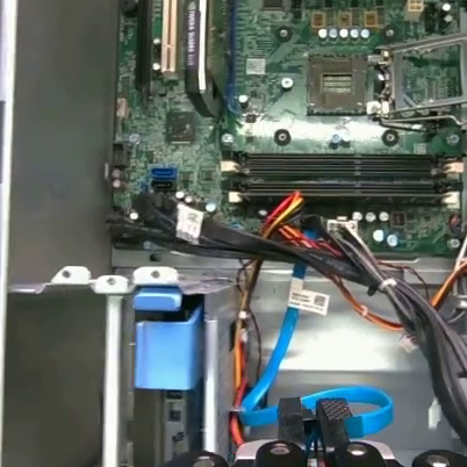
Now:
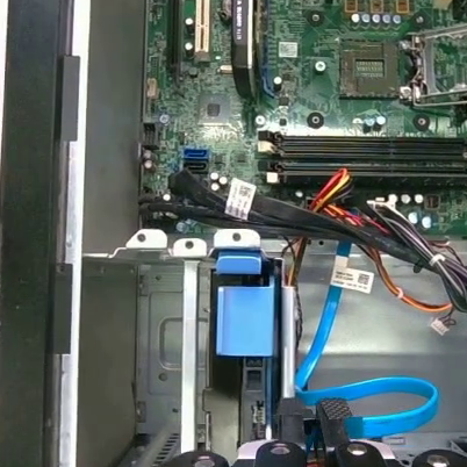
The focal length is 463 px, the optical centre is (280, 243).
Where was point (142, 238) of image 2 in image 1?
[66, 275]
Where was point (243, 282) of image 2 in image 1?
[164, 317]
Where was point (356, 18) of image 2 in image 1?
[323, 33]
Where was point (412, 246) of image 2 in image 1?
[365, 270]
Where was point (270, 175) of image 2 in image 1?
[232, 195]
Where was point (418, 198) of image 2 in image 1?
[383, 215]
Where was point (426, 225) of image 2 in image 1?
[392, 243]
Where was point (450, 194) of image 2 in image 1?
[418, 211]
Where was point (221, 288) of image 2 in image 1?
[140, 323]
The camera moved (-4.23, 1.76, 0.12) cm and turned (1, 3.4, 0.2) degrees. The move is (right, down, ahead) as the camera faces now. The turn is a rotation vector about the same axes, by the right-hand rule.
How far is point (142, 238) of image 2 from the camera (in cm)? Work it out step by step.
Same point in image 1: (66, 275)
Lens distortion: small
Corrected for the turn = (66, 275) rotated by (-1, -3.4, -0.2) degrees = (31, 285)
Parallax in x = 31 - 142 = -111 px
Pixels from centre = 31 - 280 = -249 px
Depth = (focal length * move right - pixels from centre * move ahead) / parallax = (463 * (-4.23) - (-249) * 0.12) / (-111) = (-1958.49 - (-29.88)) / (-111) = -1928.61 / (-111) = 17.4 cm
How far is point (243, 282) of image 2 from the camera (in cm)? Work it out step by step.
Same point in image 1: (164, 317)
Lens distortion: small
Corrected for the turn = (164, 317) rotated by (-1, -3.4, -0.2) degrees = (134, 327)
Parallax in x = 134 - 243 = -109 px
Pixels from centre = 134 - 280 = -146 px
Depth = (focal length * move right - pixels from centre * move ahead) / parallax = (463 * (-4.23) - (-146) * 0.12) / (-109) = (-1958.49 - (-17.52)) / (-109) = -1940.97 / (-109) = 17.8 cm
